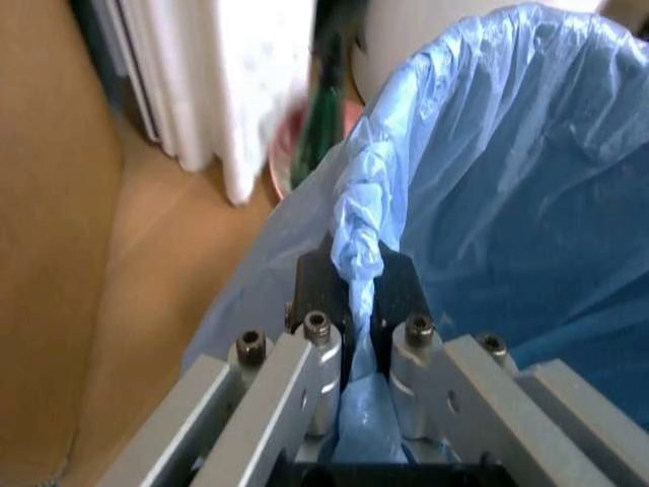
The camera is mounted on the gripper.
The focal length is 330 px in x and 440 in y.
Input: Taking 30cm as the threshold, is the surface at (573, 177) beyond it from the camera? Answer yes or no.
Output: no
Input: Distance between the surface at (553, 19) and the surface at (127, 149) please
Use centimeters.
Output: About 52.6cm.
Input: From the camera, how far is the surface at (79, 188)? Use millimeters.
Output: Its depth is about 355mm.
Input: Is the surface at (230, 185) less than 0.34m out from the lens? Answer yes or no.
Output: no
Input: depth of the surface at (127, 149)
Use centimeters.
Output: It's about 49.1cm away.
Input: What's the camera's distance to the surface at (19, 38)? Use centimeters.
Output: About 27.3cm.
